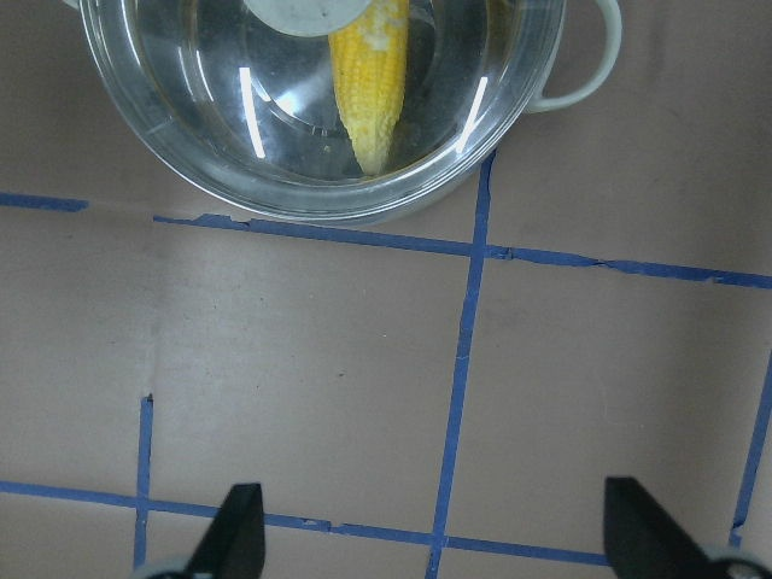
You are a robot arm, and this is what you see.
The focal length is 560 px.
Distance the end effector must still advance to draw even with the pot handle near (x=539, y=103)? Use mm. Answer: 149
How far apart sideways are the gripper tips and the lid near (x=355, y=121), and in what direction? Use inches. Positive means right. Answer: -1.3
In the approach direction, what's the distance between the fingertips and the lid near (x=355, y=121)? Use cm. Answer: 18.8
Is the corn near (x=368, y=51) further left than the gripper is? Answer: yep
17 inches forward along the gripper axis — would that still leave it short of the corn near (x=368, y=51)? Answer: nope
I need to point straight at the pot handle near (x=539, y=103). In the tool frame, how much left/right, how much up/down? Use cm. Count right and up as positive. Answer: [6.7, 13.9]
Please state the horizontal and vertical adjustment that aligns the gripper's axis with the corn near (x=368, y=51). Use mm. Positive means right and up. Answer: [-24, 174]
